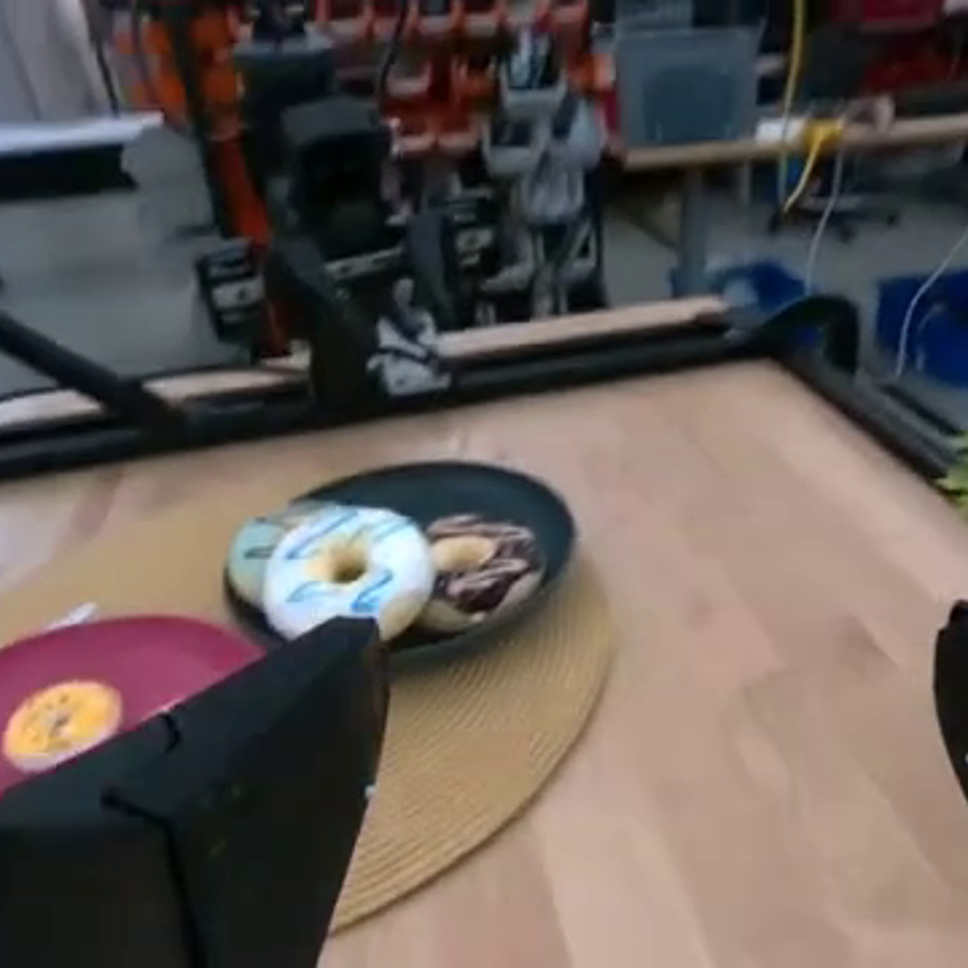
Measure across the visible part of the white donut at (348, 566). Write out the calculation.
True size ≈ 8.6 cm
Opposite edges: (267, 570), (434, 574)
Size in pixels = √((434 − 267)² + (574 − 570)²) = 167 px
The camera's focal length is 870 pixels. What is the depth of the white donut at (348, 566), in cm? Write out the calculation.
Distance from the camera = focal length × true size ÷ size in pixels = 870 × 8.6 ÷ 167 = 44.8 cm
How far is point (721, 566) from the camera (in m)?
0.510
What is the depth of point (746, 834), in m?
0.347
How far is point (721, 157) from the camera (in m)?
2.287
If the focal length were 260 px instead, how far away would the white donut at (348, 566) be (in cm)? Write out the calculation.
Distance from the camera = focal length × true size ÷ size in pixels = 260 × 8.6 ÷ 167 = 13.4 cm
